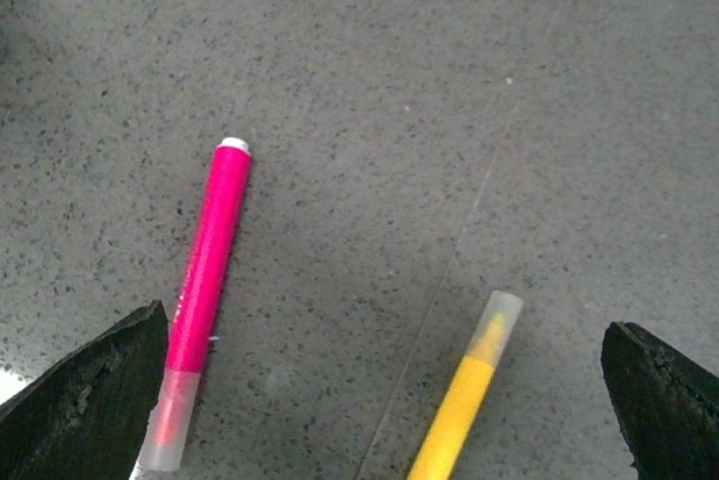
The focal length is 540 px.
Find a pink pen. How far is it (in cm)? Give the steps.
Location: (229, 170)
Edges: (157, 469), (238, 139)
Size in the image = √((238 − 157)² + (469 − 139)²) = 340 px
Actual size ≈ 12.6 cm
Depth = focal length × actual size ÷ size in the image = 540 × 12.6 ÷ 340 = 20.0 cm
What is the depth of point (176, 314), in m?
0.205
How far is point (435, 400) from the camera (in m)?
0.233
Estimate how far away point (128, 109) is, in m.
0.223
